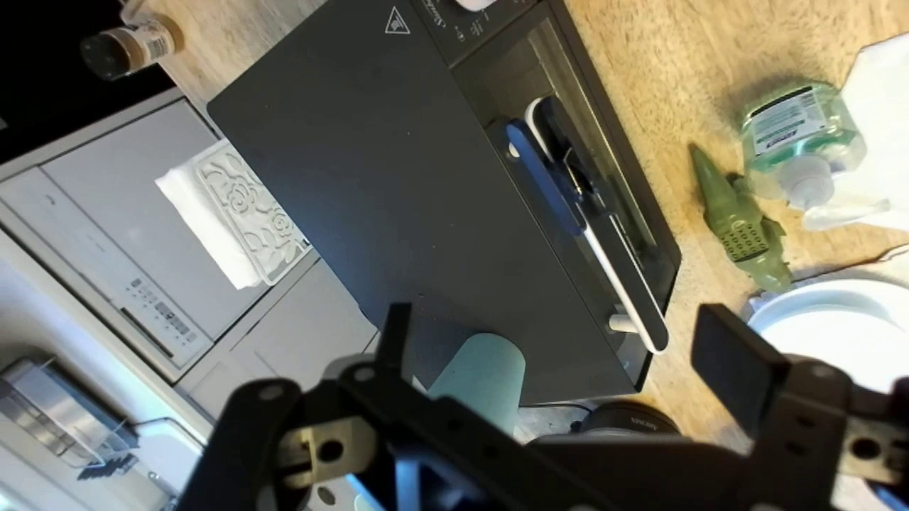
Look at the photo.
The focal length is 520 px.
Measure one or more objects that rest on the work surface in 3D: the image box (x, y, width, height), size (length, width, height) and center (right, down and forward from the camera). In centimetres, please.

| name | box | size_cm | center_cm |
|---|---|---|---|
| green soap bottle | [740, 81, 126, 129] | [6.7, 4.2, 13.4] | [24.6, -8.2, 37.5] |

